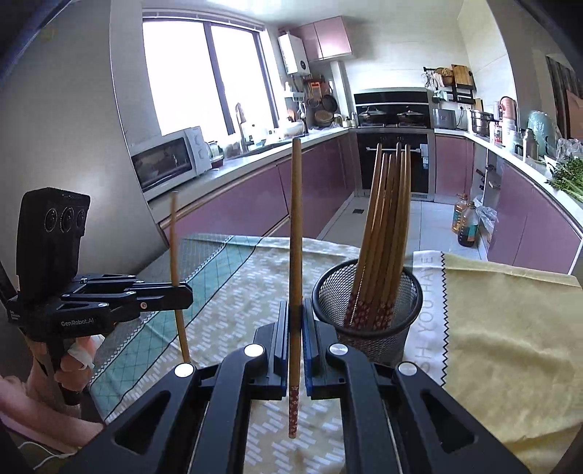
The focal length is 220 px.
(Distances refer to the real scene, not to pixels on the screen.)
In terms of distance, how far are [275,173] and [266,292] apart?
0.95 m

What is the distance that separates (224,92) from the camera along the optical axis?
1476 mm

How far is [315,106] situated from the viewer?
231.0 centimetres

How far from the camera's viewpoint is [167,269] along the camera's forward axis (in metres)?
0.45

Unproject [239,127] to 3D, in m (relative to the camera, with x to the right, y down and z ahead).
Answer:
(-0.388, -0.906, 1.414)

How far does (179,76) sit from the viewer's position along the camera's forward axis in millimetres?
1084

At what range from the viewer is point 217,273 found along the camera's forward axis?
0.40 m

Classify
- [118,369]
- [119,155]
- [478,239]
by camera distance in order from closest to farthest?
[118,369] → [119,155] → [478,239]

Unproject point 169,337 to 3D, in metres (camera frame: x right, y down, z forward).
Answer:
(-0.185, 0.128, 0.282)

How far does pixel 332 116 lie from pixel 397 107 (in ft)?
2.67

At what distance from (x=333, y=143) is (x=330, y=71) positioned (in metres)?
1.31

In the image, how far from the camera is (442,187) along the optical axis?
186.9cm

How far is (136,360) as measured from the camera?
0.25 metres

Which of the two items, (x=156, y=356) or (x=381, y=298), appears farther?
(x=156, y=356)

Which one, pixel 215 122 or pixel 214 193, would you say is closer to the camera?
pixel 214 193

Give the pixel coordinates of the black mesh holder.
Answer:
[368,343]

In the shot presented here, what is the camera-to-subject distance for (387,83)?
6.237 ft

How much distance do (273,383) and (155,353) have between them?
294 millimetres
